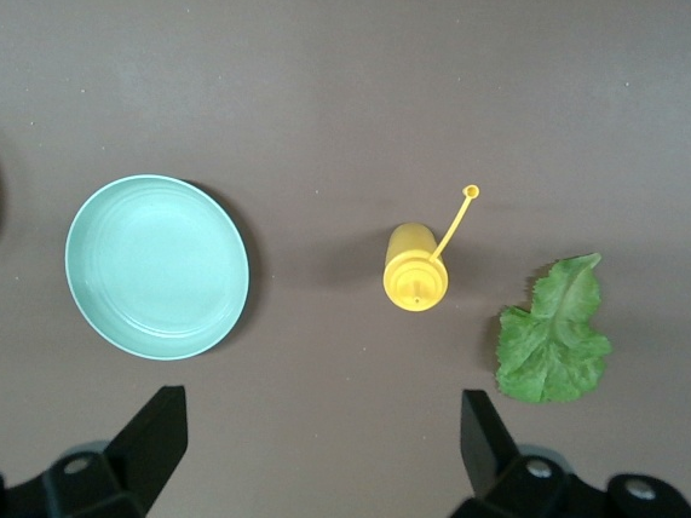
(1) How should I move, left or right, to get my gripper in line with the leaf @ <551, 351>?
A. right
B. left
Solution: A.
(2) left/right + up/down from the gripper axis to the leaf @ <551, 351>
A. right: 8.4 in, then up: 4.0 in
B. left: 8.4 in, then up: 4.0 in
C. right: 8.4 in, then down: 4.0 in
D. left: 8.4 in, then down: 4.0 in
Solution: C.
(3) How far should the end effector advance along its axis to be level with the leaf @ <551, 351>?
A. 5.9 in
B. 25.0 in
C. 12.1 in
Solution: C.
